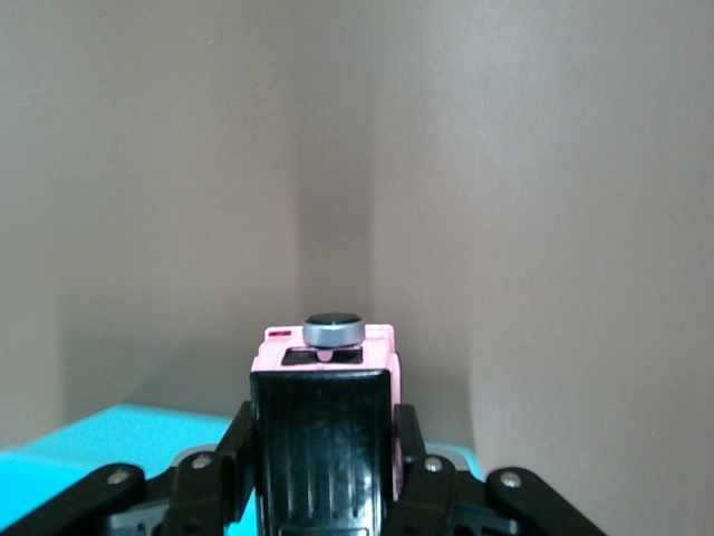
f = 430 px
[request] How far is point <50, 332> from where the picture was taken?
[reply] About 34.1 cm
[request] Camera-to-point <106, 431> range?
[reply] About 30.5 cm
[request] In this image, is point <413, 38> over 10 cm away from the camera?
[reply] Yes
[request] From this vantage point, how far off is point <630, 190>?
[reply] About 27.4 cm
